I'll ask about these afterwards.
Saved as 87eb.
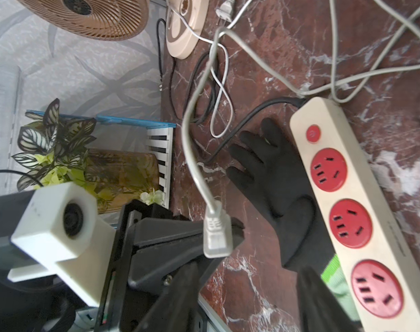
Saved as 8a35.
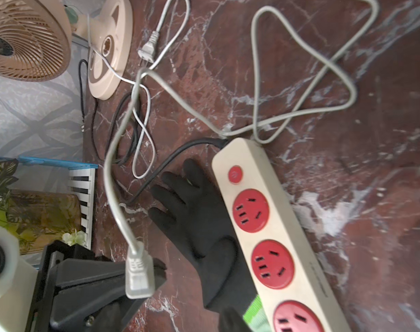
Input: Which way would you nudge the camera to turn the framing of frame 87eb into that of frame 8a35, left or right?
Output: right
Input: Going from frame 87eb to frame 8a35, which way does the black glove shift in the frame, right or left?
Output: left
